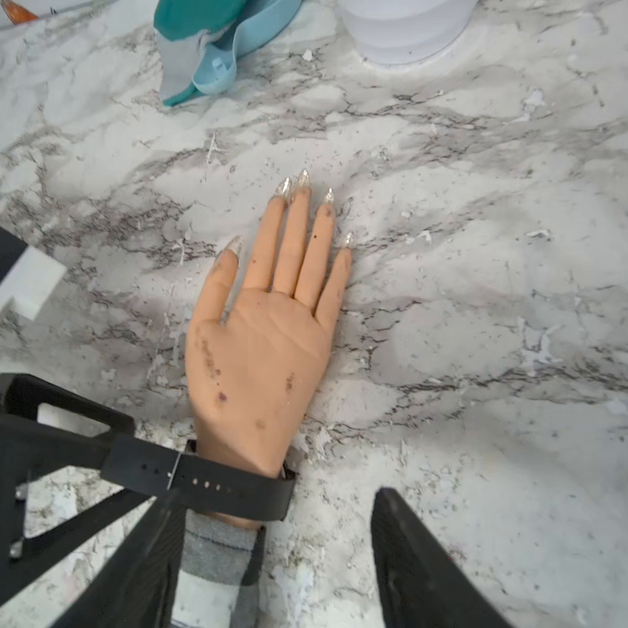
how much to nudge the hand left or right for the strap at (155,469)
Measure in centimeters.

It's 5.3 cm to the left.

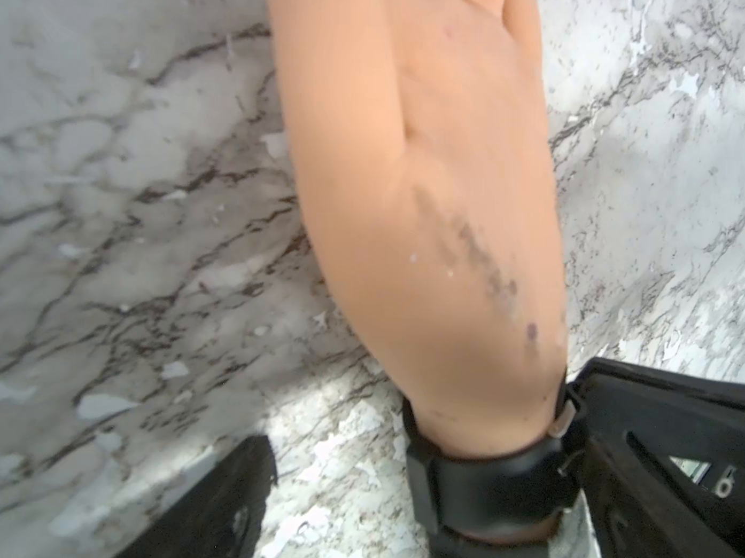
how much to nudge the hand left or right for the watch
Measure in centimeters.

It's 1.8 cm to the right.

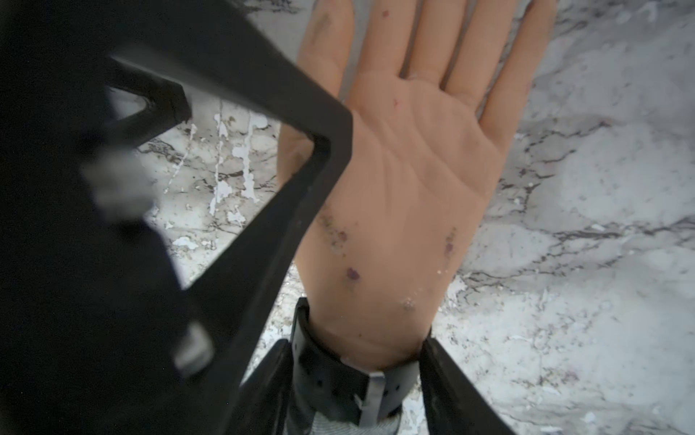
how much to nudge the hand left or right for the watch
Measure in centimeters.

It's 0.1 cm to the right.

